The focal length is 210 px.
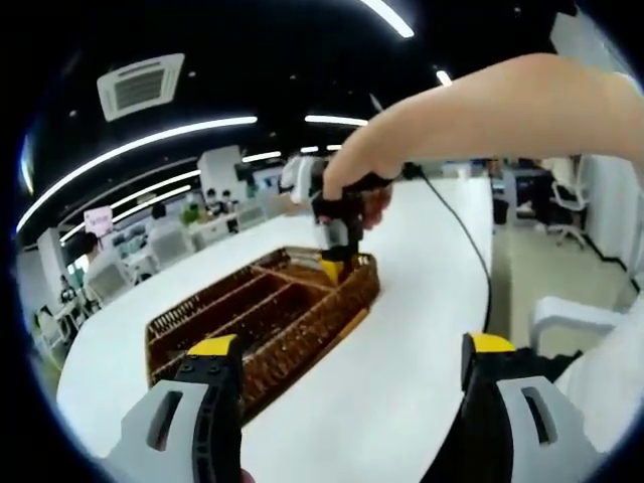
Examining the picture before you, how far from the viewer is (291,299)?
288mm

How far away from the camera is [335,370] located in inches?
7.44

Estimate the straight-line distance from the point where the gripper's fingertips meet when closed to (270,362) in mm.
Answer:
99

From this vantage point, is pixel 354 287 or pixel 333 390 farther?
pixel 354 287

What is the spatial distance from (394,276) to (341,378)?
0.662 feet

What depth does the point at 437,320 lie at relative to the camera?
0.223 meters

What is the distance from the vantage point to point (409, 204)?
82.0 centimetres

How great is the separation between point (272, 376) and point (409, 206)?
755 mm

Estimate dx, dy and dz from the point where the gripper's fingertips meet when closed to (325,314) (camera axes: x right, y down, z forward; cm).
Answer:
(-1.7, 2.3, 10.1)

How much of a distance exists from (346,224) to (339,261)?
49mm

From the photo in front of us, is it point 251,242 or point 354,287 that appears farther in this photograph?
point 251,242

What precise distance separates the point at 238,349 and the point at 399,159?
22.2cm

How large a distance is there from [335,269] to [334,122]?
4.324 metres

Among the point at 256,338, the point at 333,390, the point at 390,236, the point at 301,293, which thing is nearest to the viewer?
the point at 333,390

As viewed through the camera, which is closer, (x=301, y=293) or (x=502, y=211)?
(x=301, y=293)

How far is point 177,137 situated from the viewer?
2.430 meters

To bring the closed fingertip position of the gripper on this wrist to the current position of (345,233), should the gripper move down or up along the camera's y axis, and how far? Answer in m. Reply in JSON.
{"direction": "up", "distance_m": 0.068}

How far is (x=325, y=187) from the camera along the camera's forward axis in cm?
24.2

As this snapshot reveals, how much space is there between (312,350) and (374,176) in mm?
215

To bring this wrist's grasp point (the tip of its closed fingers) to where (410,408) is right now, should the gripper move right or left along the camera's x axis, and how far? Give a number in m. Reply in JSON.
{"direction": "right", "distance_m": 0.057}

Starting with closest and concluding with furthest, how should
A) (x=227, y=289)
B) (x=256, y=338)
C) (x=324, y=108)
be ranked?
(x=256, y=338), (x=227, y=289), (x=324, y=108)

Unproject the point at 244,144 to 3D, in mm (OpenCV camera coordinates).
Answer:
(-1987, -2065, 3558)

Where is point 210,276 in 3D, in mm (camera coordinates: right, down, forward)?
(-394, 84, 541)

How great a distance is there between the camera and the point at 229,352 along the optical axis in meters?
0.087

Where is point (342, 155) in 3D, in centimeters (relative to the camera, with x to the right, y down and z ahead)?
(-0.1, -9.8, 21.1)

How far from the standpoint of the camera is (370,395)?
0.153 metres

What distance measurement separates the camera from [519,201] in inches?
70.53
